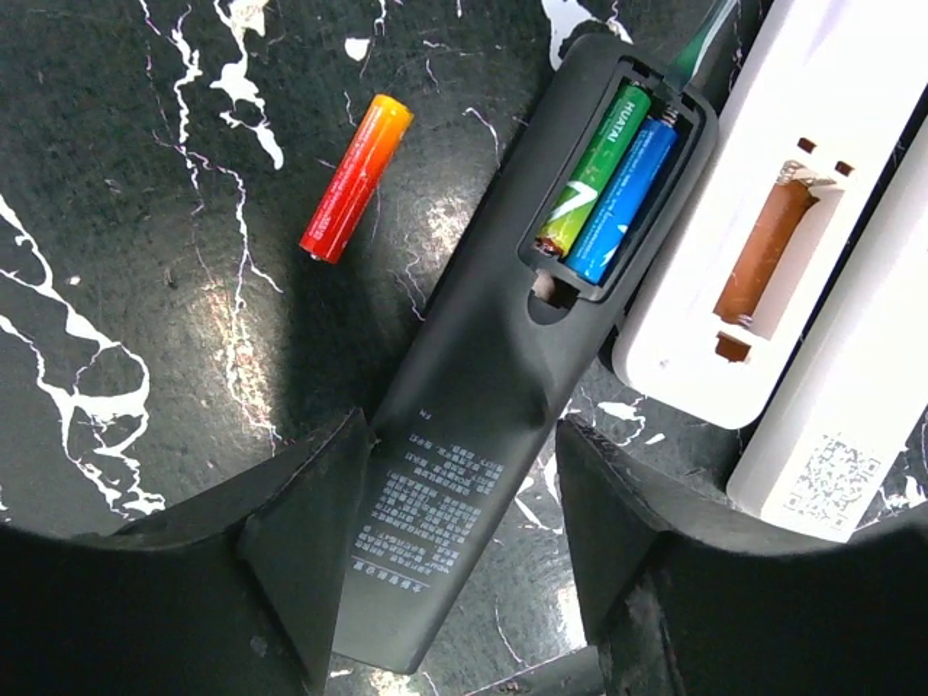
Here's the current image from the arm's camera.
<question>Which appears later when sweeping across the photo from right to left, the red-orange battery at pixel (379, 137) or the blue battery at pixel (595, 250)?</question>
<answer>The red-orange battery</answer>
<question>Is the list [the blue battery at pixel (595, 250), the red-orange battery at pixel (379, 137)] already sorted by image x from smallest to largest, with x growing rightward?</question>
<answer>No</answer>
